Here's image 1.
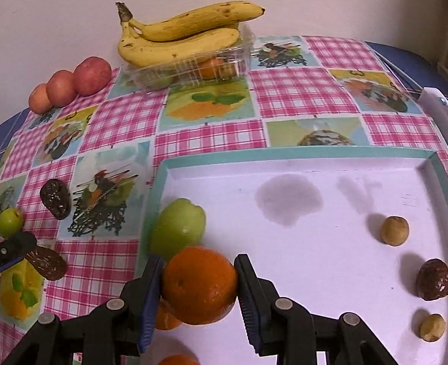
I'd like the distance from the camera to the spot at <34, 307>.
16.5 centimetres

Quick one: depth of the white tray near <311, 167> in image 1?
20.3 centimetres

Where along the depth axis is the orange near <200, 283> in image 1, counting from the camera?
9.0 centimetres

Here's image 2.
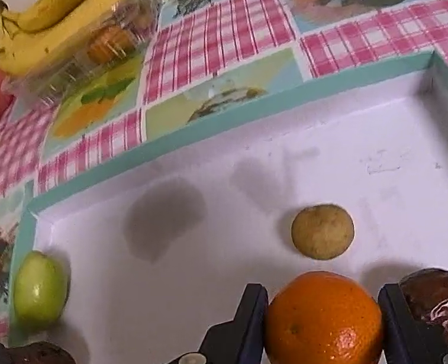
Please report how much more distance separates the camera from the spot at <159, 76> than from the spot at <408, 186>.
12.3 centimetres

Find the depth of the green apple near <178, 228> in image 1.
15.9 centimetres

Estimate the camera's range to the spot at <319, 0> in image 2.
24.9 centimetres

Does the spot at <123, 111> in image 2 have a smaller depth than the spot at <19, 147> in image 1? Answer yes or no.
Yes

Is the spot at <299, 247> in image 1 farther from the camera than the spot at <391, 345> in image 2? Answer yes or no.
Yes

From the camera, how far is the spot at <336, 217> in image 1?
17.9 centimetres

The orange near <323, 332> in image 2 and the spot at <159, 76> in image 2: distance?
23.9 centimetres

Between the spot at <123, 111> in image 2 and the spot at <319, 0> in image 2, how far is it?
17.3 centimetres

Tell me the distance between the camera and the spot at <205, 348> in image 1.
13.9 centimetres

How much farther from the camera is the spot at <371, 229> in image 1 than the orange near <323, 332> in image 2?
8.0 centimetres

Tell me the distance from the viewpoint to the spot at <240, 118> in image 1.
24.8 centimetres

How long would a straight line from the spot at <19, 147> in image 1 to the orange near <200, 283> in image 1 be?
48.4 centimetres

